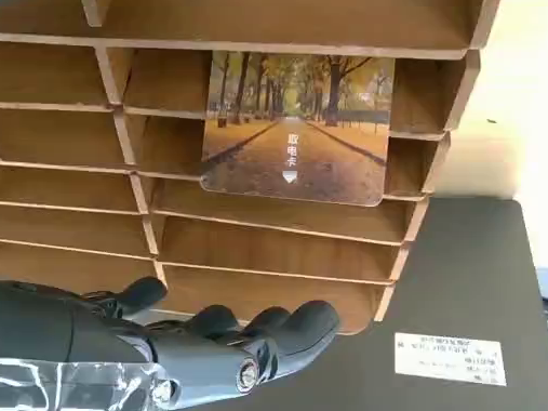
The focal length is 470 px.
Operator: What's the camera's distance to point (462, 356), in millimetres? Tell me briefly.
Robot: That's 321 millimetres.
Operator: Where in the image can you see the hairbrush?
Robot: The camera can't see the hairbrush from here.
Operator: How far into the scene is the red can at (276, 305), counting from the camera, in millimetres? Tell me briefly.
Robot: This image doesn't seem to have a red can in it.
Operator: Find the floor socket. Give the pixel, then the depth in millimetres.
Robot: I can't spot any floor socket.
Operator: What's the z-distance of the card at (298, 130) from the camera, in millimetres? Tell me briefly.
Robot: 138 millimetres.
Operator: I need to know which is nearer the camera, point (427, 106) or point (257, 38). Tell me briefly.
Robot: Going with point (257, 38).
